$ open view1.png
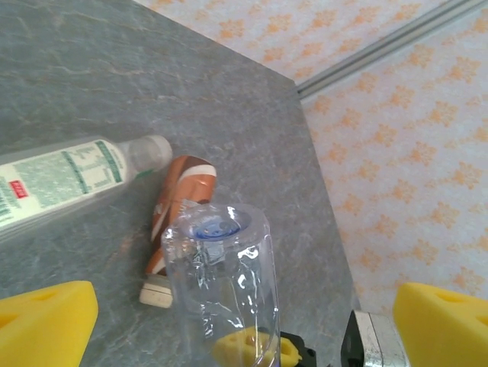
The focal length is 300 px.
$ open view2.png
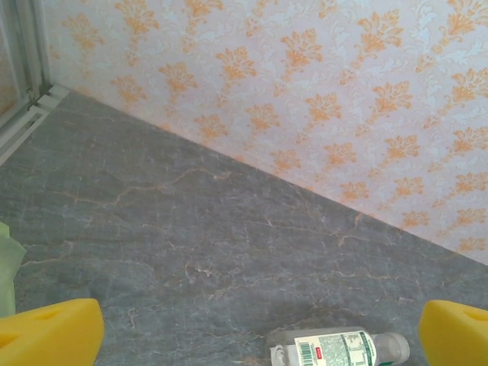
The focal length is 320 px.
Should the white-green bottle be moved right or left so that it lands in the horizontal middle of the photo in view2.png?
left
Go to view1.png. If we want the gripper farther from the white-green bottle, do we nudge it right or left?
right
